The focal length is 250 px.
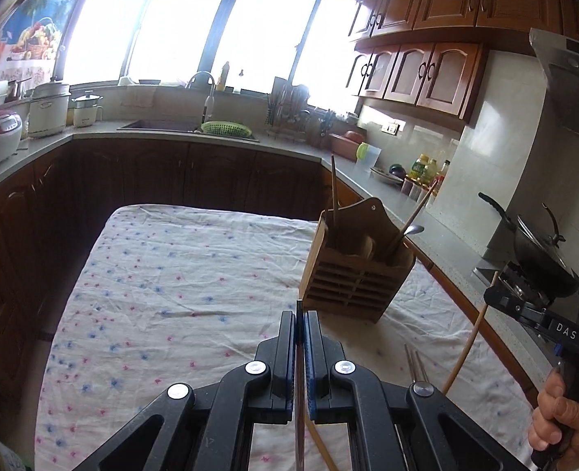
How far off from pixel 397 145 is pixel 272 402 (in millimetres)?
1863

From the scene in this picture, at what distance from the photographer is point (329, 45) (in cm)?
147.6

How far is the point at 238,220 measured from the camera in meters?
0.595

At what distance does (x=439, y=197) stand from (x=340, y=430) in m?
1.076

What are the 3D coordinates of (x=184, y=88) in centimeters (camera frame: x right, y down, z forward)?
(-71.5, -101.7, 141.2)

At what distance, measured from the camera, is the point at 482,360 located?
368 millimetres

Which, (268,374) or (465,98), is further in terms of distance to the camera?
(465,98)

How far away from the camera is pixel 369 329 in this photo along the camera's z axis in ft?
1.287

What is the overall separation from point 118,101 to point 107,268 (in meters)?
1.684

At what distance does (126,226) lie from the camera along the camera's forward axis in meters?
0.456

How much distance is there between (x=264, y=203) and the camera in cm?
140.4

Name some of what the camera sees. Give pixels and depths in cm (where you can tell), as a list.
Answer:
- thin metal chopstick (299, 433)
- wok (541, 257)
- floral tablecloth (173, 286): 36.1 cm
- wooden utensil holder (355, 277): 36.4 cm

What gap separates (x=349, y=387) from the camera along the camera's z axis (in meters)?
0.069

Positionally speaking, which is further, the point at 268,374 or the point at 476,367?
the point at 476,367

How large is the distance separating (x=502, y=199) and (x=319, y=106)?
1.422 metres

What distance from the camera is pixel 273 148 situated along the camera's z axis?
1.283 m

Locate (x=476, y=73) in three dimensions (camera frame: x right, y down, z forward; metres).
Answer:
(0.792, -0.734, 0.701)
